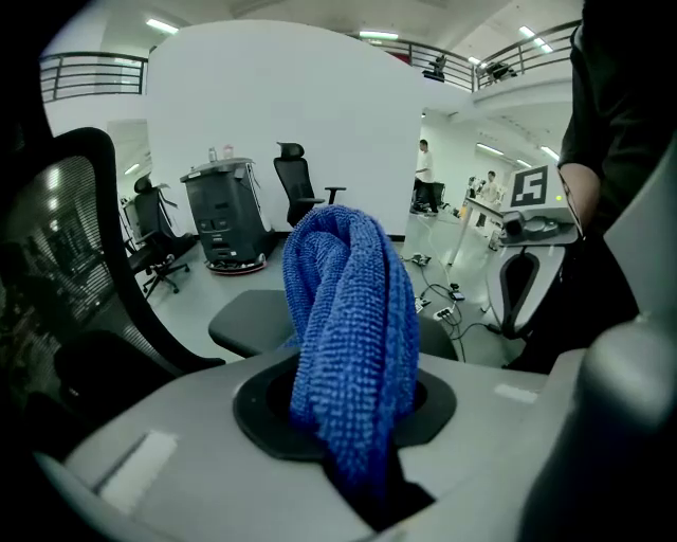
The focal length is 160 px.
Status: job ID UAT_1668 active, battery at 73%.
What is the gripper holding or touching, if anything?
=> It seems to be holding a folded blue cloth.
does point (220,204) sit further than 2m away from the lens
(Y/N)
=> N
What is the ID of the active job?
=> The active job ID is UAT_1668.
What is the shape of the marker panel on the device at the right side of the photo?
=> The marker panel is roughly square.
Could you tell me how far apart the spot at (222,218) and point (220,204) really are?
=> 0.12m
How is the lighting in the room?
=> Bright, from overhead lights
